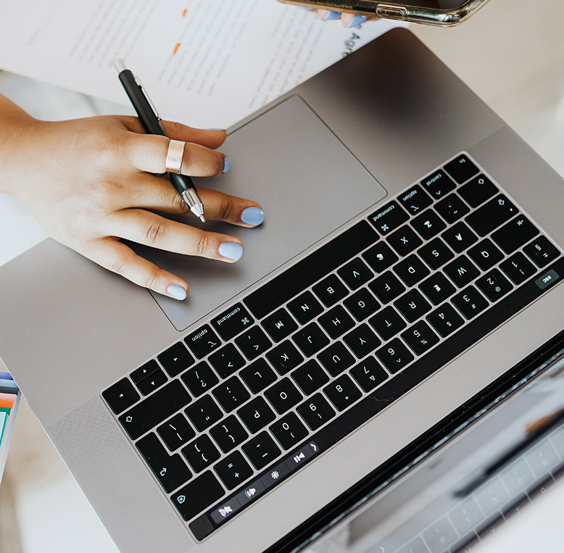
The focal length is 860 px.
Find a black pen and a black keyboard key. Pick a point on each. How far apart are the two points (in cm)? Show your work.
Black pen: at (157, 129), depth: about 55.0 cm
Black keyboard key: at (311, 269), depth: about 53.3 cm
Difference in the image plane: about 13.3 cm
Depth difference = 55.0 - 53.3 = 1.7 cm
Total distance = sqrt(difference in the image plane^2 + depth difference^2) = sqrt(13.3^2 + 1.7^2) = 13.4 cm
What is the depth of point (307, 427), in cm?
49.9
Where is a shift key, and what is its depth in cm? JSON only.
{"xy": [154, 409], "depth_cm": 50.3}
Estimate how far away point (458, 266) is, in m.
0.528
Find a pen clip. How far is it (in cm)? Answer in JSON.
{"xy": [147, 98], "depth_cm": 55.8}
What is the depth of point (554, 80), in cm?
62.9
